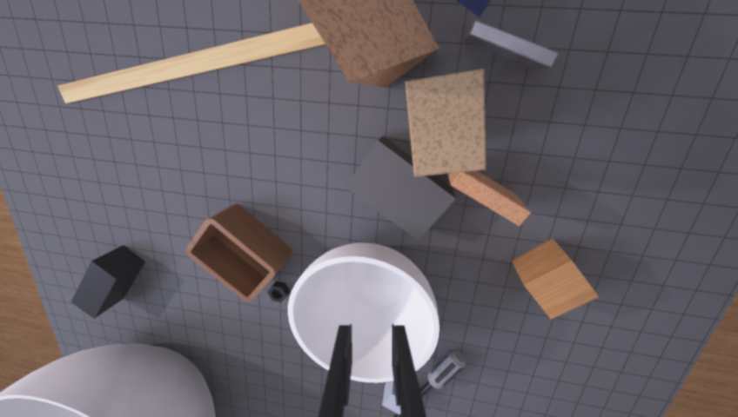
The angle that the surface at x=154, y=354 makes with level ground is 53°.
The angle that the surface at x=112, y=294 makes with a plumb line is 1°.
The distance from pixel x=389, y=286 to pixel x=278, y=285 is 12 cm.
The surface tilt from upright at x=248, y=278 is 0°.
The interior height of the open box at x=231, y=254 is 4 cm.
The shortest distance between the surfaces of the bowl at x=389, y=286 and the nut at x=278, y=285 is 4 cm.
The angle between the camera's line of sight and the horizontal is 68°.
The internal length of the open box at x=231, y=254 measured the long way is 7 cm.
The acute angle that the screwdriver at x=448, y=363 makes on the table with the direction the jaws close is 59°.
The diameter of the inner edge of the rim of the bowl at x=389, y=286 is 12 cm.
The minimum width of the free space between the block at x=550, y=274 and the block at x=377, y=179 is 9 cm.
